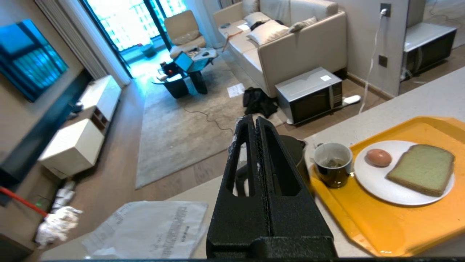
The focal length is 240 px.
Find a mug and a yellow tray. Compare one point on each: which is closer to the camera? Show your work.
Mug: at (333, 154), depth ≈ 61.5 cm
Yellow tray: at (394, 230), depth ≈ 49.8 cm
Depths: 49.8 < 61.5
Closer: yellow tray
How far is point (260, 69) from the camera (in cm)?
218.7
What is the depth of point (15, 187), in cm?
209.4
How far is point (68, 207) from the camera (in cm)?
220.0
